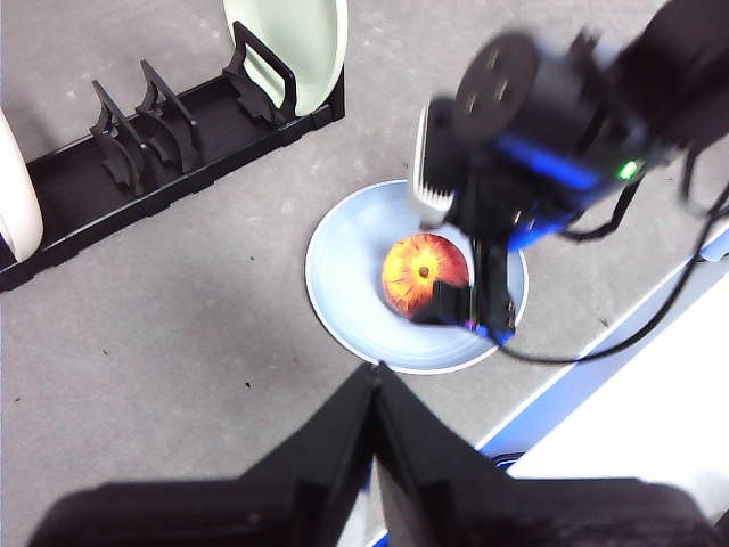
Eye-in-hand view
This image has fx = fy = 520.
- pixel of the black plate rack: (158, 137)
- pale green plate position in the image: (289, 46)
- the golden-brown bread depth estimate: Not in frame
